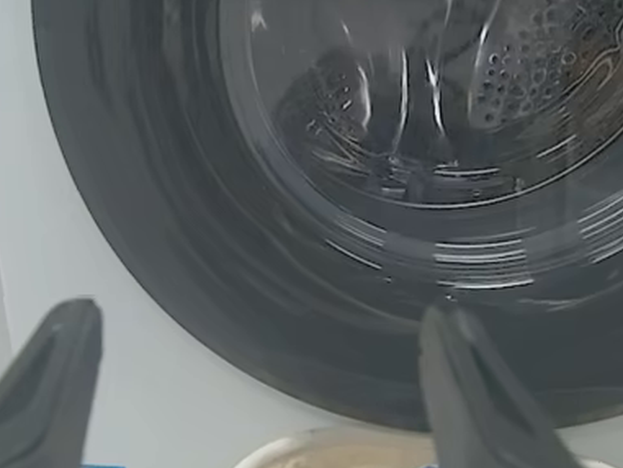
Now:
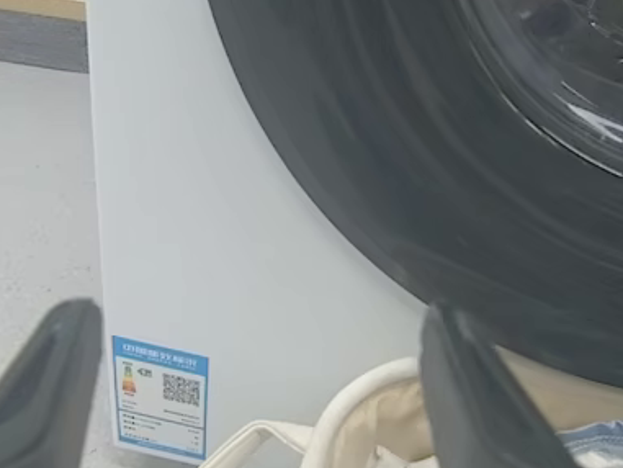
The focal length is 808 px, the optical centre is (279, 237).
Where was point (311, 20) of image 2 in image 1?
[159, 195]
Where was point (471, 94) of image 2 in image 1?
[288, 230]
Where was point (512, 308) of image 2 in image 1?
[348, 385]
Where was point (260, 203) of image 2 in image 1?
[147, 333]
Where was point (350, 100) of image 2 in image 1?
[198, 248]
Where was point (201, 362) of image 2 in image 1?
out of view
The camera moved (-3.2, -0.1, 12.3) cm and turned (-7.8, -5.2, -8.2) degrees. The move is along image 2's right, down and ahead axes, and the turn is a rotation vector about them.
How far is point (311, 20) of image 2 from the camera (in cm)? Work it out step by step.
Match in image 1: (159, 195)
Lens distortion: small
Without the rotation = (159, 195) rotated by (7.8, 5.2, 8.2) degrees = (247, 73)
Parallax in x = 247 - 311 = -64 px
Pixels from centre = 247 - 279 = -32 px
Depth = (focal length * move right - pixels from centre * move ahead) / parallax = (808 * (-3.2) - (-32) * 12.3) / (-64) = (-2585.6 - (-393.6)) / (-64) = -2192 / (-64) = 34.2 cm
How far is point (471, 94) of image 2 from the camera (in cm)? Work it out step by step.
Match in image 1: (288, 230)
Lens distortion: small
Without the rotation = (288, 230) rotated by (7.8, 5.2, 8.2) degrees = (371, 126)
Parallax in x = 371 - 471 = -100 px
Pixels from centre = 371 - 279 = 92 px
Depth = (focal length * move right - pixels from centre * move ahead) / parallax = (808 * (-3.2) - 92 * 12.3) / (-100) = (-2585.6 - 1131.6) / (-100) = -3717.2 / (-100) = 37.2 cm
